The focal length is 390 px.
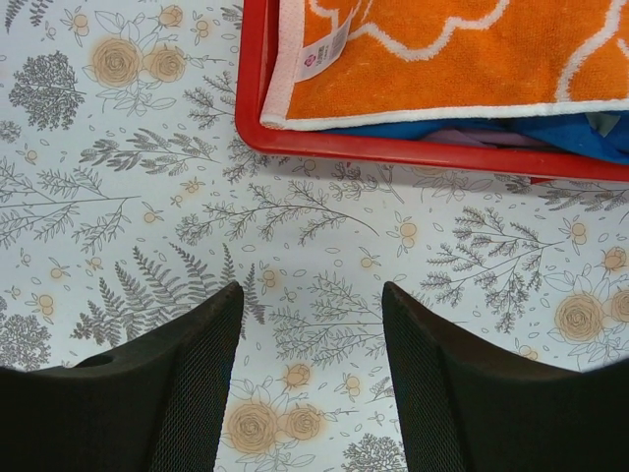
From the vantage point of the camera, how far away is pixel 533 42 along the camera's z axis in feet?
0.675

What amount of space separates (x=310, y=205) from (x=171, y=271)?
0.405 ft

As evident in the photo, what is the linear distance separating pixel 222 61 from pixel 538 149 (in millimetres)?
241

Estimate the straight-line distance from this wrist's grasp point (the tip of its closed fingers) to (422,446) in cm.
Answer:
7.0

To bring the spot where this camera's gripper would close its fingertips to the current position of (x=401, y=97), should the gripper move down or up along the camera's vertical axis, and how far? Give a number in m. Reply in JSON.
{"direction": "up", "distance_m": 0.103}

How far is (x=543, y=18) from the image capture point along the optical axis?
0.202 m

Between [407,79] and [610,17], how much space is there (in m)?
0.102

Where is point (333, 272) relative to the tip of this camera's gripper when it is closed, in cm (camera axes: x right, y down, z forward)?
(1.6, 0.7, 16.1)

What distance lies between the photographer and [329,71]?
231 mm

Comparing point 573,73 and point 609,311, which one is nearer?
point 573,73

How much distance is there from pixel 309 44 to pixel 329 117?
66 millimetres

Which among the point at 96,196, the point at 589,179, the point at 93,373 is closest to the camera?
the point at 93,373

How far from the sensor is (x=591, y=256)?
31.1 cm

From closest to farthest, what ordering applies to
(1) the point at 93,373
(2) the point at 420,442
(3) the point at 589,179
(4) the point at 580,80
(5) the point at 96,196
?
(1) the point at 93,373 < (2) the point at 420,442 < (4) the point at 580,80 < (3) the point at 589,179 < (5) the point at 96,196

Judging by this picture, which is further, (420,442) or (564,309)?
(564,309)

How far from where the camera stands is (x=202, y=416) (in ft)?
0.317

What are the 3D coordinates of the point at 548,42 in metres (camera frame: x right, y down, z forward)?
(0.124, -0.105, 0.202)

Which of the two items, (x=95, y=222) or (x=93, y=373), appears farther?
(x=95, y=222)

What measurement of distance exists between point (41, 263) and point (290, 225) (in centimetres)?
20.3

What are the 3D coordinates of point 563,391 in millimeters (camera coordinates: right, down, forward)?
(28, 17, 44)

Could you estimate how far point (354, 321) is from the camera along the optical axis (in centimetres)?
31.0

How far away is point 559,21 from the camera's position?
7.85 inches

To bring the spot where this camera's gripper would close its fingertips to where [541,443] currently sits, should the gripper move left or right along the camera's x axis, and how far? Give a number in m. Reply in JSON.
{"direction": "right", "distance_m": 0.031}

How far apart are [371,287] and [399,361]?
0.194 meters

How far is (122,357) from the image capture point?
0.078 m

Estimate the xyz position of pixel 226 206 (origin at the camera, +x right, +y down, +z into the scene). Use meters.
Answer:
(-0.071, -0.027, 0.309)

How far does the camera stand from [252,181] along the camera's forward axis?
1.013 ft
